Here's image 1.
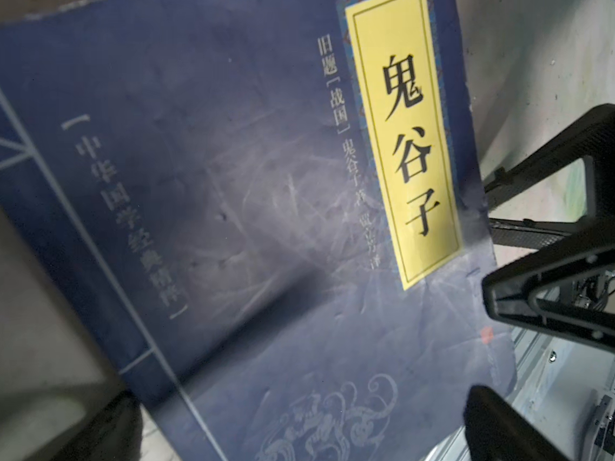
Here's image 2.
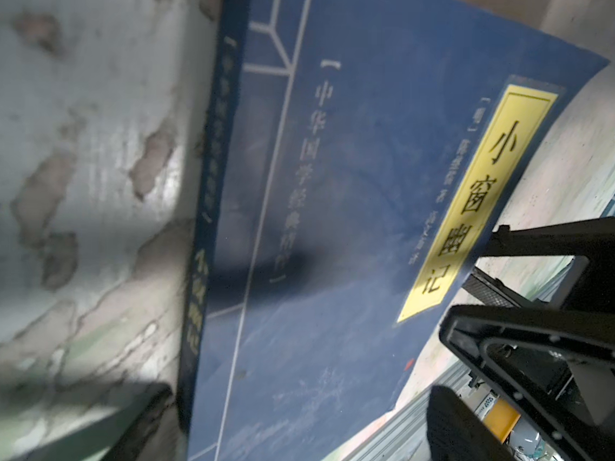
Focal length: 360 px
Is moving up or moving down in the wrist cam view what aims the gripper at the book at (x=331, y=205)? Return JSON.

{"estimate": "up"}

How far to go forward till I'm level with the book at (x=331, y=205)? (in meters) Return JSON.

{"estimate_m": 0.010}

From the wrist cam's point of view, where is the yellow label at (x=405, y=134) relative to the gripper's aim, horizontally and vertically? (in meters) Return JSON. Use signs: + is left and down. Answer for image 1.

{"left_m": -0.032, "down_m": -0.053}

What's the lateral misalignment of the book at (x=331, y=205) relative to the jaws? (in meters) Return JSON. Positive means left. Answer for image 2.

{"left_m": -0.007}

